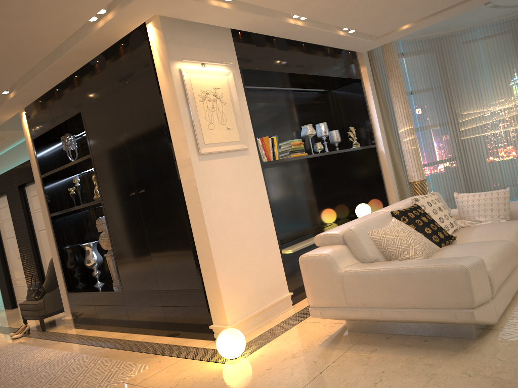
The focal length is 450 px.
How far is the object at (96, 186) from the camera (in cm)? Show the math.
Opposite edges: (94, 173), (96, 200)
Real span ≈ 30.1 cm
Span in pixels = √((96 − 94)² + (200 − 173)²) = 27 px
Distance = focal length × real span ÷ span in pixels = 450 × 30.1 ÷ 27 = 501.7 cm
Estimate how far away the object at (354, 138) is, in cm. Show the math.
Opposite edges: (350, 126), (356, 147)
Real span ≈ 29.0 cm
Span in pixels = √((356 − 350)² + (147 − 126)²) = 22 px
Distance = focal length × real span ÷ span in pixels = 450 × 29.0 ÷ 22 = 593.2 cm
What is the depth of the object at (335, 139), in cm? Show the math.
Opposite edges: (333, 130), (337, 150)
Real span ≈ 27.7 cm
Span in pixels = √((337 − 333)² + (150 − 130)²) = 20 px
Distance = focal length × real span ÷ span in pixels = 450 × 27.7 ÷ 20 = 623.2 cm
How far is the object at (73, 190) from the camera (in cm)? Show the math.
Opposite edges: (73, 176), (76, 205)
Real span ≈ 34.0 cm
Span in pixels = √((76 − 73)² + (205 − 176)²) = 29 px
Distance = focal length × real span ÷ span in pixels = 450 × 34.0 ÷ 29 = 527.6 cm
